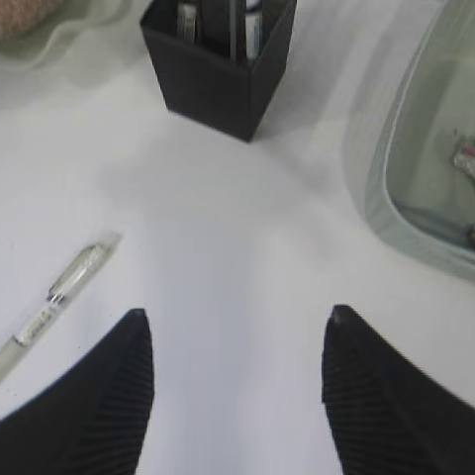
Say whether the pen at <42, 321> is less than 12 centimeters from the pincer tips.
A) Yes
B) No
B)

